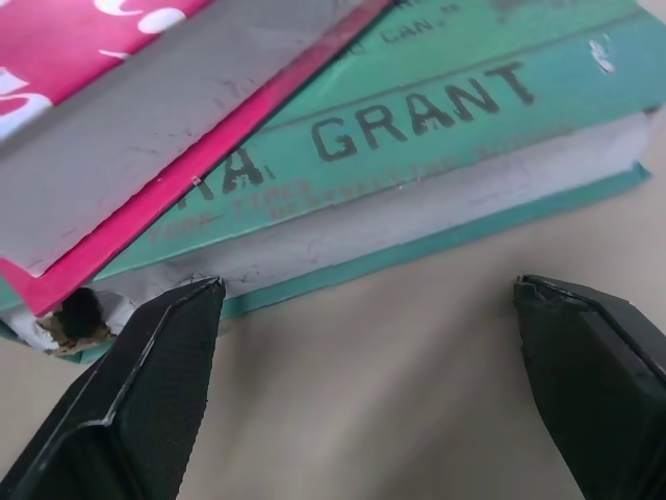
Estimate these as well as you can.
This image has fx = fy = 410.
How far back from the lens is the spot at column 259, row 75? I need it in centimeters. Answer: 9.5 centimeters
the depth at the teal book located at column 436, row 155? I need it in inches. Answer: 3.6 inches
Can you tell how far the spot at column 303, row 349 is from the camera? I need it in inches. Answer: 4.1 inches
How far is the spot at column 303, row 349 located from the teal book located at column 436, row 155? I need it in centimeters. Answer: 5.7 centimeters
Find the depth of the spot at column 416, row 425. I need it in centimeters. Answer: 9.2 centimeters
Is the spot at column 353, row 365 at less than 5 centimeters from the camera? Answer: nope
